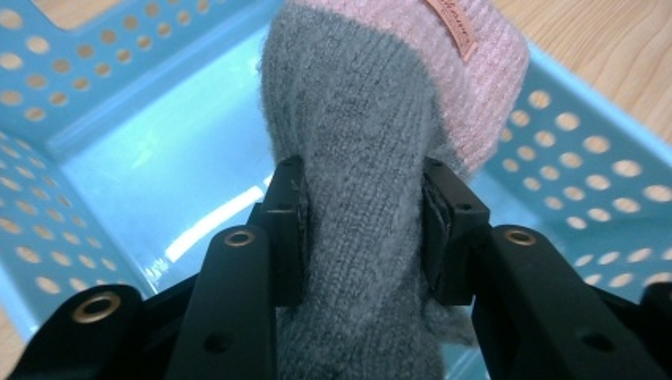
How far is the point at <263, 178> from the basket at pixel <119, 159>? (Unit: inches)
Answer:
3.5 in
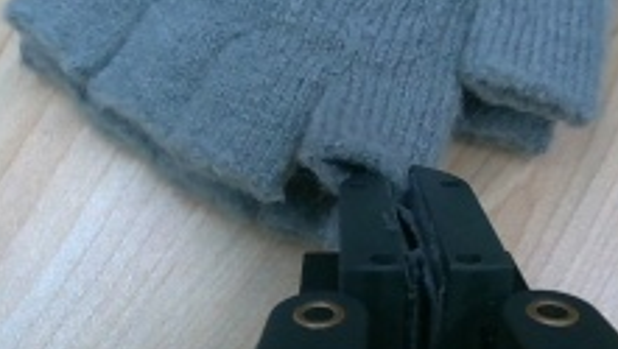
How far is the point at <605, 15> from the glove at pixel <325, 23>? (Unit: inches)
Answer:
2.5 in
